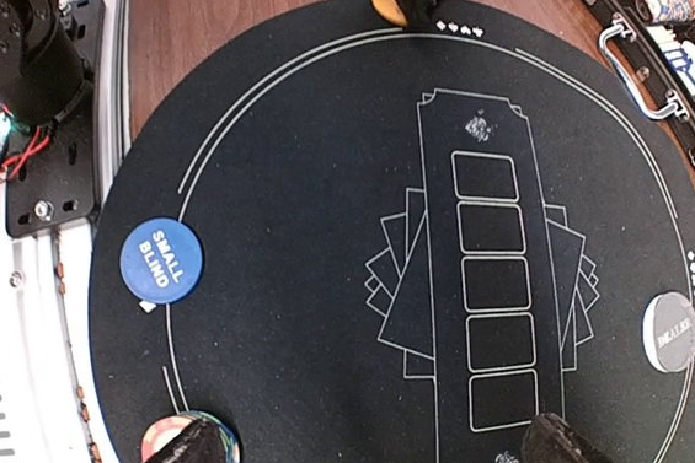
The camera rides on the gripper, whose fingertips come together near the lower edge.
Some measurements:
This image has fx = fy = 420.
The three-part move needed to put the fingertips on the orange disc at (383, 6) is 0.4 inches to the right, 4.8 inches up and 10.1 inches forward.
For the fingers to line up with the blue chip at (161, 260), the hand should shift 4.5 inches to the left.
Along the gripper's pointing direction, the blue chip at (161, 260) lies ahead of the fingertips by 4.8 inches.
